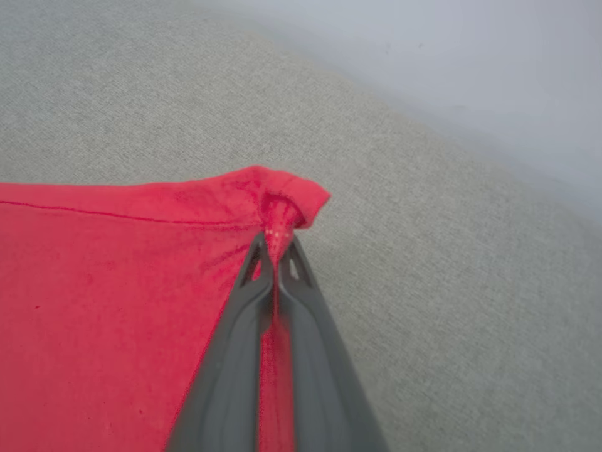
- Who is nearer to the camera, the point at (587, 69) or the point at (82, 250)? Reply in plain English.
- Of the point at (587, 69) and the point at (82, 250), the lower depth value goes to the point at (82, 250).
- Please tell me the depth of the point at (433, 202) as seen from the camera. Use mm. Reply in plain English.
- The point at (433, 202) appears at a camera distance of 256 mm.
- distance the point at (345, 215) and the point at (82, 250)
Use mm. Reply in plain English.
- Taking depth into account, the point at (345, 215) and the point at (82, 250) are 175 mm apart.
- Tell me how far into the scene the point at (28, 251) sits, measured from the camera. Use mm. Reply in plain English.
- The point at (28, 251) sits 159 mm from the camera.
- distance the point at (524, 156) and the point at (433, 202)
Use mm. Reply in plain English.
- The point at (433, 202) lies at a distance from the point at (524, 156) of about 285 mm.
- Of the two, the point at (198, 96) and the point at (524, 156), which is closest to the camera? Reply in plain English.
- For the point at (198, 96) versus the point at (524, 156), closer to the camera is the point at (198, 96).
